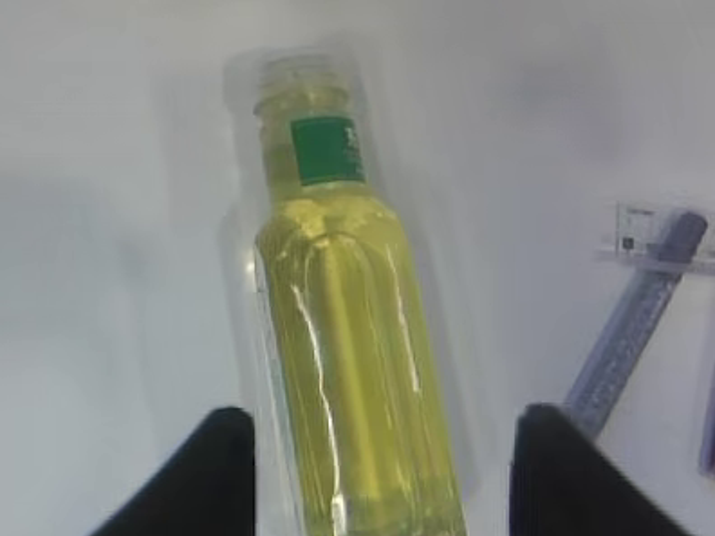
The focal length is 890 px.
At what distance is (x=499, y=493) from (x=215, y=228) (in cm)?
16.8

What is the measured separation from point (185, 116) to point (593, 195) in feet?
0.627

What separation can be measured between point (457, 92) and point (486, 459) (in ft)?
0.549

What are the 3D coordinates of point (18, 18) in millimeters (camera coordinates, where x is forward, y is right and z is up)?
(396, -151, 111)

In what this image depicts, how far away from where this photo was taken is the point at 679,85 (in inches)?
16.77

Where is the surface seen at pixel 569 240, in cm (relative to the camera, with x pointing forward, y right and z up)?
(40.8, 9.8, 1.3)

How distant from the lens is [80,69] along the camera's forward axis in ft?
1.298

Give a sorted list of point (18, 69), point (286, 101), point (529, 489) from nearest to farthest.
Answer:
point (529, 489) → point (286, 101) → point (18, 69)

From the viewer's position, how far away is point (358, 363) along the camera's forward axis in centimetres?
33.4

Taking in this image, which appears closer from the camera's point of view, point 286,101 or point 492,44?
point 286,101

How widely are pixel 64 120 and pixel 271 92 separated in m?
0.100

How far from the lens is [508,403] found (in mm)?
393

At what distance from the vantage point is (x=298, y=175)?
34.7 cm

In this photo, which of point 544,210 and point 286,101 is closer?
point 286,101

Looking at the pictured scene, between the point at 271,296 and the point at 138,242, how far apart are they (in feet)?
0.270

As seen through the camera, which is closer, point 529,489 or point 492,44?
point 529,489

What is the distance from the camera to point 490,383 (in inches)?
15.49

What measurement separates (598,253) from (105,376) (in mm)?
225

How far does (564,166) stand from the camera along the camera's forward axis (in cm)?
41.3

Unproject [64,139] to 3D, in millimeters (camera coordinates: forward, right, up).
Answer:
(390, -128, 56)

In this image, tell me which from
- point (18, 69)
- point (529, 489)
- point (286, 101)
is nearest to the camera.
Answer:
point (529, 489)

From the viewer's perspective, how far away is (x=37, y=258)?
0.381 m

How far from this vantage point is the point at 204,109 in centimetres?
39.9
